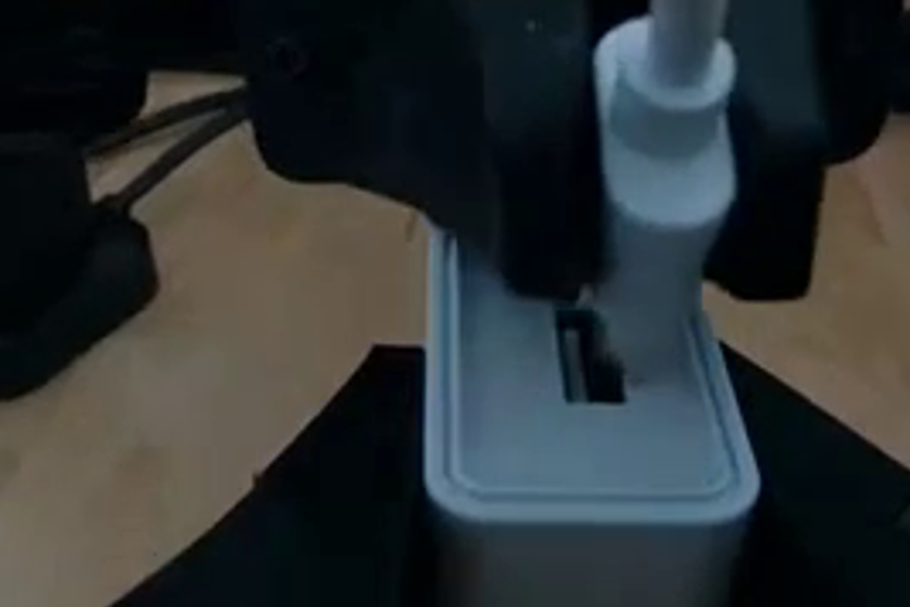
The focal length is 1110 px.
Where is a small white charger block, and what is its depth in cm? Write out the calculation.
Position in the image: (591, 482)
Edges: (437, 518), (748, 518)
Span in pixels = 748 − 437 = 311 px
Actual span ≈ 2.1 cm
Depth = focal length × actual span ÷ span in pixels = 1110 × 2.1 ÷ 311 = 7.5 cm
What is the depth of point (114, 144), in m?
0.461
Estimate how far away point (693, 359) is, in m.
0.085
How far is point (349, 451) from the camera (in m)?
0.080
